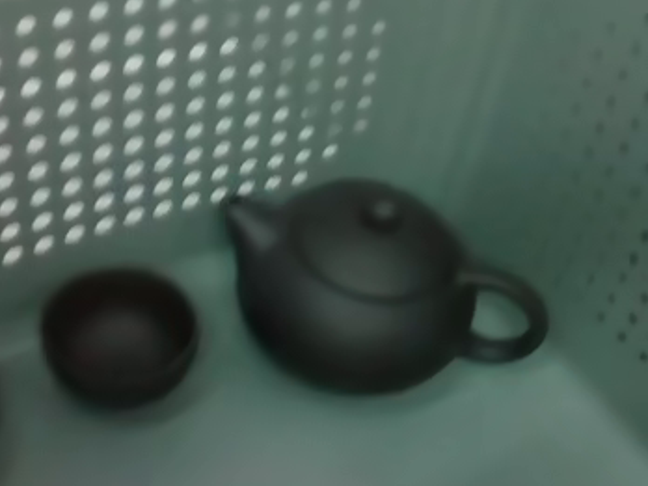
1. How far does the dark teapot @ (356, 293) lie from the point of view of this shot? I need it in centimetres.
About 35.6 centimetres.
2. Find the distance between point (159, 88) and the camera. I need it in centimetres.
34.8 centimetres, roughly.
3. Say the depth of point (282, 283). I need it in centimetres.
Estimated at 36.0 centimetres.
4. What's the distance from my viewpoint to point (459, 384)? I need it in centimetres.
Looks like 39.1 centimetres.
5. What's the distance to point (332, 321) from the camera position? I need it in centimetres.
Roughly 35.6 centimetres.
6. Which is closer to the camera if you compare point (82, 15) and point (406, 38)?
The nearer one is point (82, 15).
